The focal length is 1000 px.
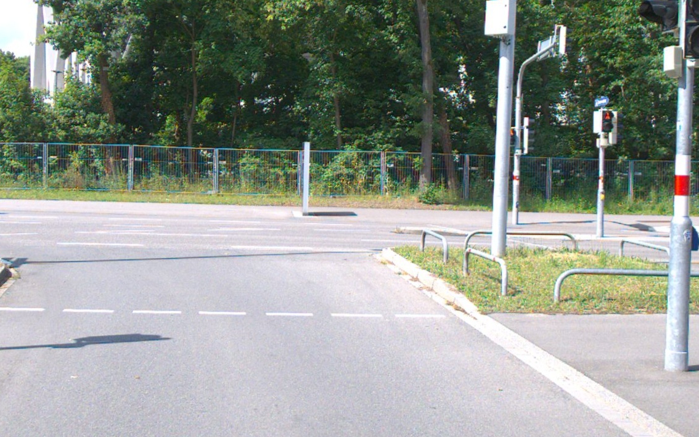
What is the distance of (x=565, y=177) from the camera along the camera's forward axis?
159ft

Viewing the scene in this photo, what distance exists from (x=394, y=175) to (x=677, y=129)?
12.5m

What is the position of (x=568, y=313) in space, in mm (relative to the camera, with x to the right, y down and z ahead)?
(2294, 947, 10669)

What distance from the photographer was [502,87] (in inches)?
1677

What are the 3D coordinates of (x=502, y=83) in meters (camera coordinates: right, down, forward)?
(6.44, -5.45, 42.31)

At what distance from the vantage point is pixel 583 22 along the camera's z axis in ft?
158

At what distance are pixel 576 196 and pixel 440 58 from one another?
27.1 feet

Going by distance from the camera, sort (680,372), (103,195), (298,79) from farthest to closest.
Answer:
(298,79) → (103,195) → (680,372)

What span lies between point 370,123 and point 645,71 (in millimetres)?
12038

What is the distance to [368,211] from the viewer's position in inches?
1451

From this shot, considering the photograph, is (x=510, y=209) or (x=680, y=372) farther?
(x=510, y=209)

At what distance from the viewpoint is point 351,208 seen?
3741 cm

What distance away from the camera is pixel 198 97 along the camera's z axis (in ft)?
147

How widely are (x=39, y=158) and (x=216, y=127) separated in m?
11.7

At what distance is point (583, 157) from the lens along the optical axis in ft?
146

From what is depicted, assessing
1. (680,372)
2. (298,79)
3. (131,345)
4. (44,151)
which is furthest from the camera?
(298,79)

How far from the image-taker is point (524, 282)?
12.2 metres

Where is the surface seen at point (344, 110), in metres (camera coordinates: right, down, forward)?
(-0.20, -4.60, 44.46)

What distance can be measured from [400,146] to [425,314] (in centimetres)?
3244

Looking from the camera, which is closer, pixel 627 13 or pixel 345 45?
pixel 345 45

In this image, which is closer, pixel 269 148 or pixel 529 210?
pixel 529 210

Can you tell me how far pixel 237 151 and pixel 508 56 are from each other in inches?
488

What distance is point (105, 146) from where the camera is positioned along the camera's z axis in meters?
42.8
